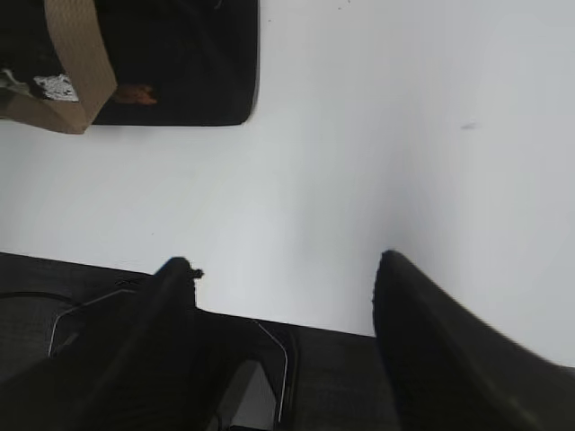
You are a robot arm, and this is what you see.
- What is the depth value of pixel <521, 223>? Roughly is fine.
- 0.37 m
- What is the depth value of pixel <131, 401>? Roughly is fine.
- 0.08 m
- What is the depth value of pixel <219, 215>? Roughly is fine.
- 0.39 m
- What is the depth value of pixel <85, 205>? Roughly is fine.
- 0.40 m
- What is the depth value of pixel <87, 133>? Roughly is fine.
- 0.41 m
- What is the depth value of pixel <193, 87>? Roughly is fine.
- 0.33 m
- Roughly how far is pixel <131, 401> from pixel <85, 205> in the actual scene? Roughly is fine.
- 0.36 m
